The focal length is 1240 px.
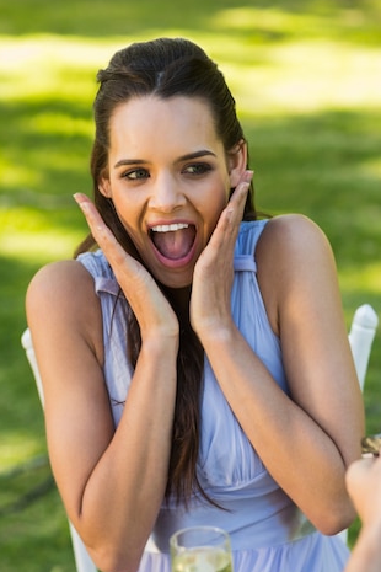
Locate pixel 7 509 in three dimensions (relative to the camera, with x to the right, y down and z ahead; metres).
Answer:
(-0.84, 1.03, 5.65)

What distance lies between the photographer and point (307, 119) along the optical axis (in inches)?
447

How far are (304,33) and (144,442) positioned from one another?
39.1ft

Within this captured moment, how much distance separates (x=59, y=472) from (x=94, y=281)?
544mm

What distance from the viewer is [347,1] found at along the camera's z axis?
52.4 ft

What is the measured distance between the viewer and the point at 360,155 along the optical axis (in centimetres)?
1021

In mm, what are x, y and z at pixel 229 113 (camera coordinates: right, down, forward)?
(101, -447, 3224)

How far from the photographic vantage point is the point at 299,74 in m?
12.8

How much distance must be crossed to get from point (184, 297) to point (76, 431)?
0.57 meters

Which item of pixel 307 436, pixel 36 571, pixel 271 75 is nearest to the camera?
pixel 307 436

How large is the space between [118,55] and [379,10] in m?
12.8

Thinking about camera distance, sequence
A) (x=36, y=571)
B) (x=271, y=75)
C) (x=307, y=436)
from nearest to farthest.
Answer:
(x=307, y=436) < (x=36, y=571) < (x=271, y=75)

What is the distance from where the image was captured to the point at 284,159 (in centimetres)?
1025

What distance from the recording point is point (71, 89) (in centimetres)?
1189

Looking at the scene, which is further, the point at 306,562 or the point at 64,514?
the point at 64,514

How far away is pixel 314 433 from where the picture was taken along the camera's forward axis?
2925 millimetres

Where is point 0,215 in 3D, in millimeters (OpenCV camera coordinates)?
(-1429, -527, 9341)

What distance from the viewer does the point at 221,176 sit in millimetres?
3157

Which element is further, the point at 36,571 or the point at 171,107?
the point at 36,571

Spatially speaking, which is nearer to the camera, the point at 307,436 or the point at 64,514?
the point at 307,436

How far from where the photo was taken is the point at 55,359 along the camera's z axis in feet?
10.1

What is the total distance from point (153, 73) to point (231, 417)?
0.88 metres

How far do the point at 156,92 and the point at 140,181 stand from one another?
22 cm
